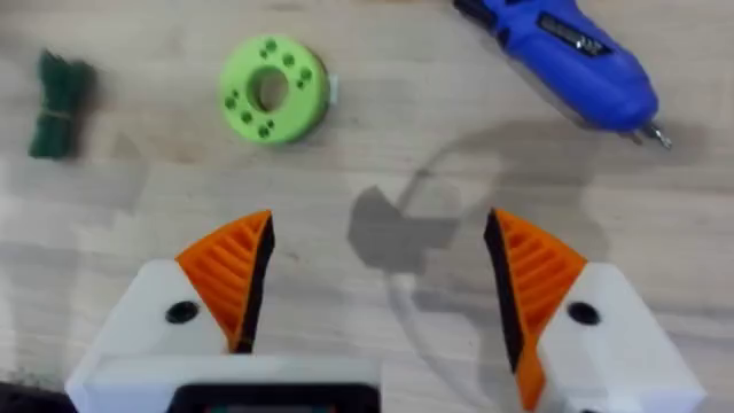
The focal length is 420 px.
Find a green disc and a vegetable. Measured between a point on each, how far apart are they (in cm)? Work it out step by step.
Green disc: pixel (273, 90), depth ≈ 35.3 cm
Vegetable: pixel (57, 104), depth ≈ 38.2 cm
Gap in the image plane ≈ 20.4 cm
Depth gap = 38.2 − 35.3 = 2.9 cm
Distance = √(gap in the image plane² + depth gap²) = √(20.4² + 2.9²) = 20.6 cm
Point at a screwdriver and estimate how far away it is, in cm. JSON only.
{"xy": [568, 57], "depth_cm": 26.5}
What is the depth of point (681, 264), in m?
0.295
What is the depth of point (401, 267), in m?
0.340
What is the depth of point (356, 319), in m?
0.351
